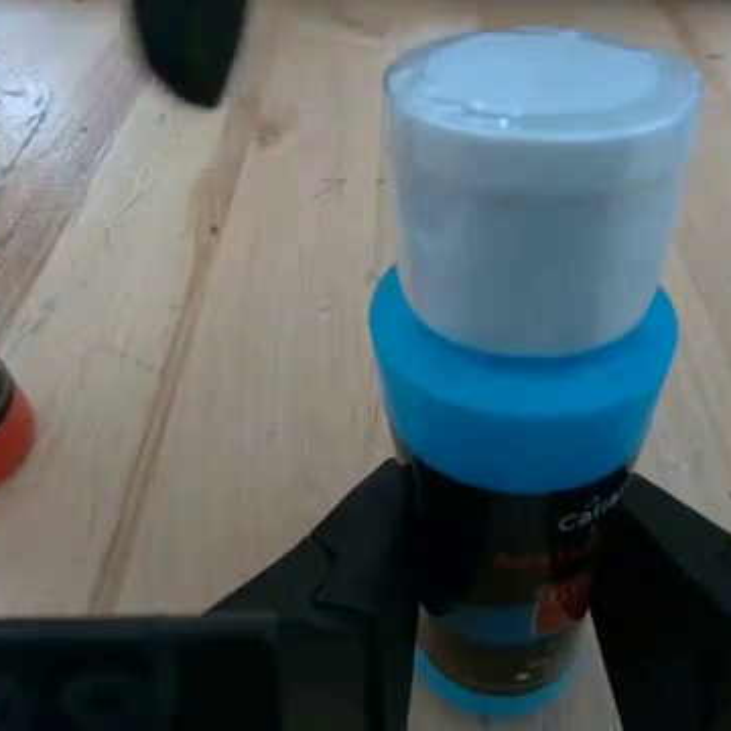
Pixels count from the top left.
Measured from the camera, the blue paint bottle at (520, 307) is 2 in away.
